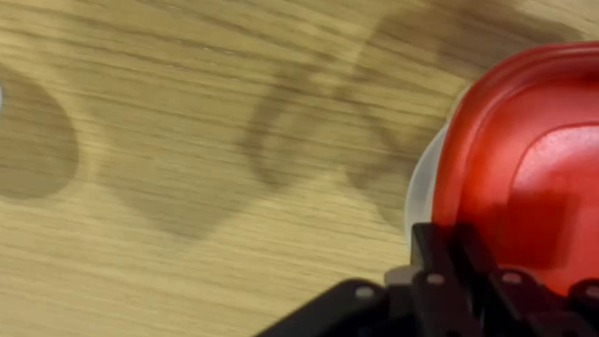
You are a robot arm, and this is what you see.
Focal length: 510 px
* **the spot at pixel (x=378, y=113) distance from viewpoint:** 280 millimetres
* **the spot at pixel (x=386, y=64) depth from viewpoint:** 266 millimetres
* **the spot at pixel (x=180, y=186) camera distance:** 322 millimetres
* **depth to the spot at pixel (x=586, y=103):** 150 millimetres
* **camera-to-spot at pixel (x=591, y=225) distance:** 169 millimetres
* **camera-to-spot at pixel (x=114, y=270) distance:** 365 millimetres
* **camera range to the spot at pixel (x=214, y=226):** 335 millimetres
